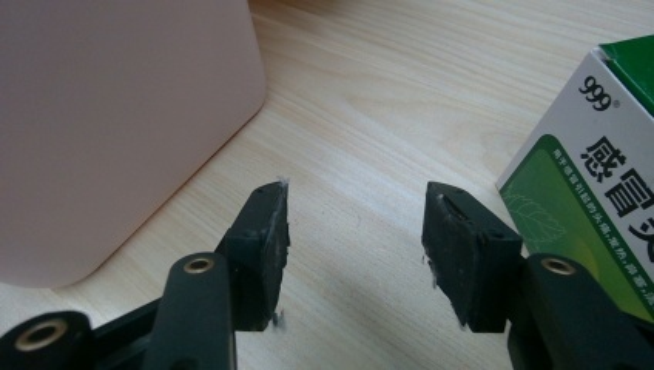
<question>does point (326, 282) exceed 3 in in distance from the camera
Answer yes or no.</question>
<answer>Yes</answer>
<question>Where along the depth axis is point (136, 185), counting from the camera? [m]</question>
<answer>I'd say 0.144 m.</answer>
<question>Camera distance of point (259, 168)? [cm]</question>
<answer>About 17.3 cm from the camera.</answer>
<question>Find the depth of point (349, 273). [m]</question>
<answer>I'd say 0.143 m.</answer>
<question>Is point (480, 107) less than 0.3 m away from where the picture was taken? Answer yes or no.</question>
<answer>Yes</answer>
